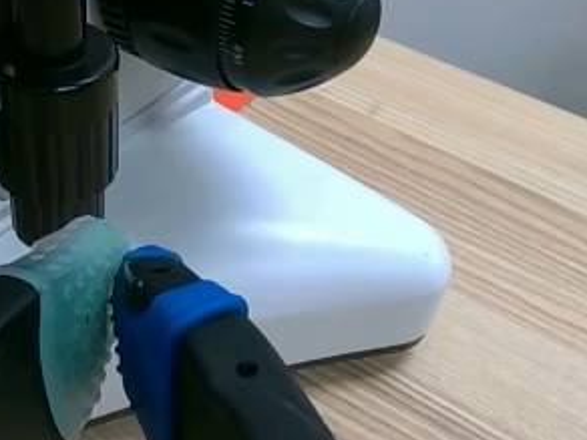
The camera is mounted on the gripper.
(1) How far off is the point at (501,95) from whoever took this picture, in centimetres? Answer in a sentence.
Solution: The camera sees the point at (501,95) at a depth of 41.4 cm.
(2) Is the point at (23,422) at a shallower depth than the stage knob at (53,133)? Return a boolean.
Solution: true
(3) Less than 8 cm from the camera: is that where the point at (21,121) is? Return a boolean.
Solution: false
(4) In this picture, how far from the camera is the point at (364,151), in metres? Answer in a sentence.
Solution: The point at (364,151) has a depth from the camera of 0.364 m.
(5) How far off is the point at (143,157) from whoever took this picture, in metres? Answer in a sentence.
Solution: Seen from the camera, the point at (143,157) lies at a depth of 0.243 m.
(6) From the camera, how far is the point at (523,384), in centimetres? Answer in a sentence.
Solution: The distance from the camera to the point at (523,384) is 27.9 cm.
